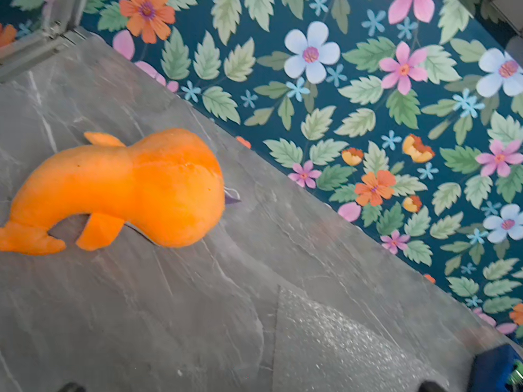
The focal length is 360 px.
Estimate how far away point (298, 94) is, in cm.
61.1
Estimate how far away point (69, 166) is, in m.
0.320
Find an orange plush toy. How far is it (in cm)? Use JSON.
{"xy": [153, 184], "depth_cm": 34.0}
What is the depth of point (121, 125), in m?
0.479
